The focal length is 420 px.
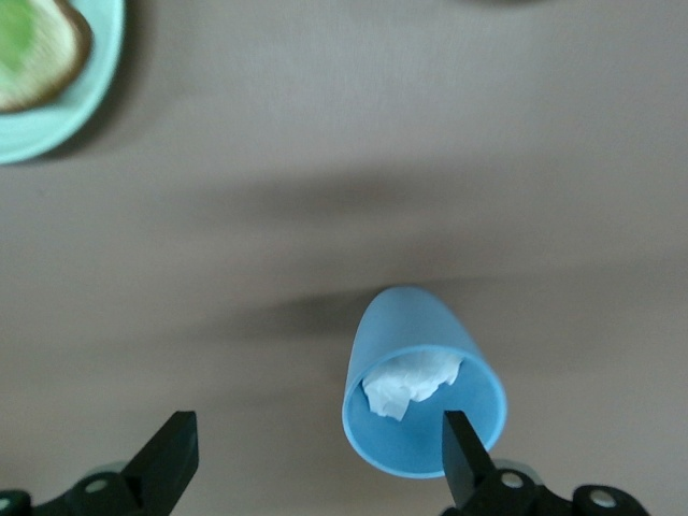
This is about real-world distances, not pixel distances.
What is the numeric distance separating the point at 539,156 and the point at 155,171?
0.244m

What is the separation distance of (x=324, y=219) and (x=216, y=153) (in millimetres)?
80

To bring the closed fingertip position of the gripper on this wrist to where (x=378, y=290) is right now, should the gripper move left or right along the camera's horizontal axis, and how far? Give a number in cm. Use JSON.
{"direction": "right", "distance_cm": 3.2}

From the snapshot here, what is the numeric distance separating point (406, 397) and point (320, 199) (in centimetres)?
13.6

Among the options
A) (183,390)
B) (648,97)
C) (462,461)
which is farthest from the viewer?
(183,390)

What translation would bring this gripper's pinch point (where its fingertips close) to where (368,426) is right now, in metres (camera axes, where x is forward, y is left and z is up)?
(0.069, -0.022, -0.029)

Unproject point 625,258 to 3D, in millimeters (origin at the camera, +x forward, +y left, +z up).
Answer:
(282, -189, 3)

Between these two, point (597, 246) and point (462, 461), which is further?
point (597, 246)

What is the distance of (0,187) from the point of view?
27.1 cm

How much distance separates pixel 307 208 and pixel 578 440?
28.3cm

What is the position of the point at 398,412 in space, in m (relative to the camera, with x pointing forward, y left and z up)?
(0.252, -0.031, -0.091)

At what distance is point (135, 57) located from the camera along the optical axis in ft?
0.804

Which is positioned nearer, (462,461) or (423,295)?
(462,461)

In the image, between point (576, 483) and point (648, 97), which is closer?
point (648, 97)

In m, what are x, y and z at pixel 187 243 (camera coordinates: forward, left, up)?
(0.282, 0.108, 0.013)

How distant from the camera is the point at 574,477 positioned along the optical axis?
34.4 cm

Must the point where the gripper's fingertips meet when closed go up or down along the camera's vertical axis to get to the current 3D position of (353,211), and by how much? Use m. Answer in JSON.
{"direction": "up", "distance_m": 0.096}

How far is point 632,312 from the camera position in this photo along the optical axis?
295 mm

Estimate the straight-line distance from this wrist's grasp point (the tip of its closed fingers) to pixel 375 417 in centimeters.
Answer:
8.9

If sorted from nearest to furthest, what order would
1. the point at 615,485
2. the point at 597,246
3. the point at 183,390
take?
the point at 597,246 < the point at 183,390 < the point at 615,485

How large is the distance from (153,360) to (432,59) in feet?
0.932

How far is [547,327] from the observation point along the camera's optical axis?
0.982 feet

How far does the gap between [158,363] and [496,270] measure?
0.257 m

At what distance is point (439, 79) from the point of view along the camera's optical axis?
24.7 cm

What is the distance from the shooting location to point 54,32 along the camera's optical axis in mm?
222

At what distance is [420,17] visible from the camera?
23.7cm

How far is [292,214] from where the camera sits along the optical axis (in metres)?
0.275
